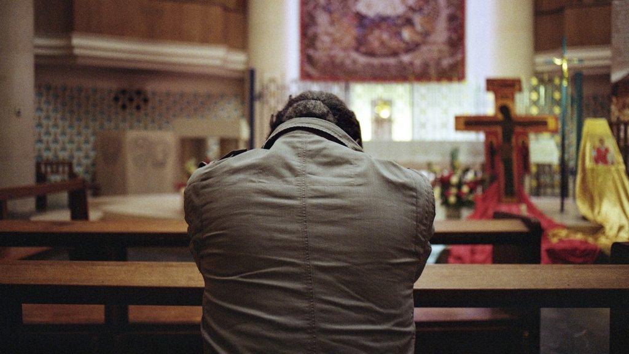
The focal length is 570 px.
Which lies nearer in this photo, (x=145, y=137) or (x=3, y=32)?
(x=3, y=32)

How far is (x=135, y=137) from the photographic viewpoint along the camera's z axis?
33.3ft

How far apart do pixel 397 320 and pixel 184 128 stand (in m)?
6.74

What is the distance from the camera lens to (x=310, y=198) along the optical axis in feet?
4.13

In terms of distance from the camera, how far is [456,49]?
11.1m

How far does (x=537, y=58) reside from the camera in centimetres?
1073

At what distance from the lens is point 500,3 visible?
10.5 metres

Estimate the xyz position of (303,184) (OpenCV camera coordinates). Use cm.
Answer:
(-2, 2, 127)

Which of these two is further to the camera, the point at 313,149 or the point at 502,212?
the point at 502,212

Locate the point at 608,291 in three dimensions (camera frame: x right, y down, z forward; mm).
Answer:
(889, 347, 1716)

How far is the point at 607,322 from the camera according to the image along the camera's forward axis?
3.63 meters

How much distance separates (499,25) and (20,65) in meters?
8.08

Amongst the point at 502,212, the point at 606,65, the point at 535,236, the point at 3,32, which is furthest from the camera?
the point at 606,65

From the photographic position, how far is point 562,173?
666cm

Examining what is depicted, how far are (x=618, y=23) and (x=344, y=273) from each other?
3.30 metres

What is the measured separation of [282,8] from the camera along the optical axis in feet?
35.5

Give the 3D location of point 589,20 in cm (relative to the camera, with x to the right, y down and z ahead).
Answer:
(499, -284, 1029)

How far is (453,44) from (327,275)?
10.6 metres

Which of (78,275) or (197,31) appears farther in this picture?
(197,31)

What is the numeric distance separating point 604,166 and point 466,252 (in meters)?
1.79

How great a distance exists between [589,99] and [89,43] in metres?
9.38

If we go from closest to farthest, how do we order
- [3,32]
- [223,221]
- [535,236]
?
[223,221], [535,236], [3,32]

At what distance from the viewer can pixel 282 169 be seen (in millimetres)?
1290
